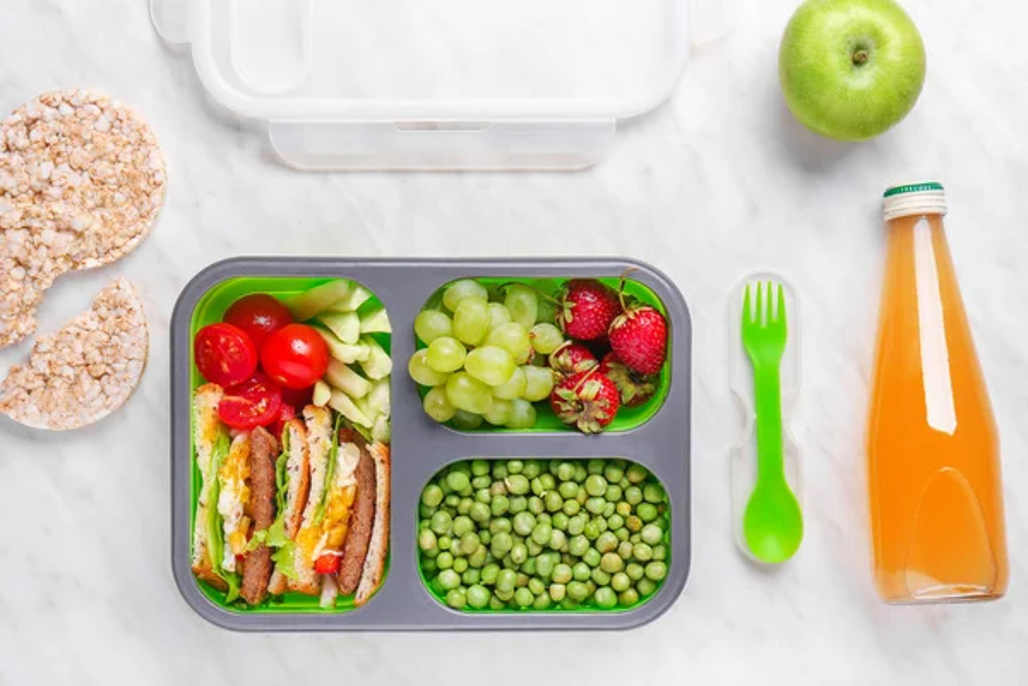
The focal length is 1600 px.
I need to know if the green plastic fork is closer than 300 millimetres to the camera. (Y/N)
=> N
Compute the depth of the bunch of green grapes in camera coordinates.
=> 773 millimetres or so.
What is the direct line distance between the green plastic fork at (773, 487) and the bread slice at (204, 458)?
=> 294 millimetres or so.
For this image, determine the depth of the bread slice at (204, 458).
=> It's roughly 803 millimetres from the lens.
